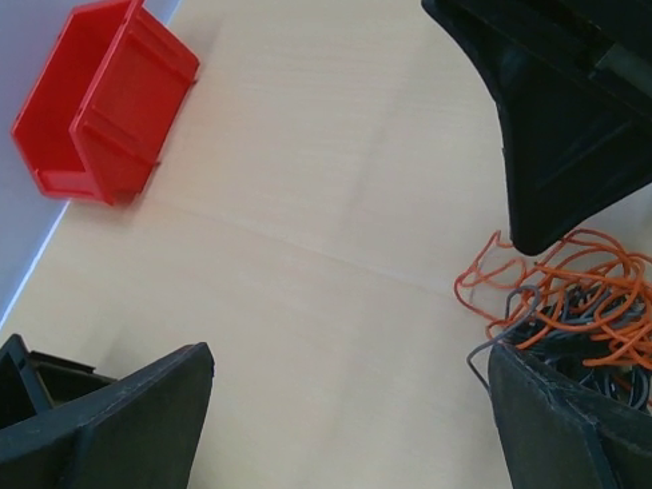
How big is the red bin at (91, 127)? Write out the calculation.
Physical span ≈ 18.6 cm
Edge pixels: (58, 196), (151, 15)
Span in pixels = sqrt((151 - 58)^2 + (196 - 15)^2) = 203 px
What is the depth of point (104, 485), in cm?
9.1
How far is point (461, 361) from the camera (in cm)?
27.5
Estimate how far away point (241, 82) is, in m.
0.457
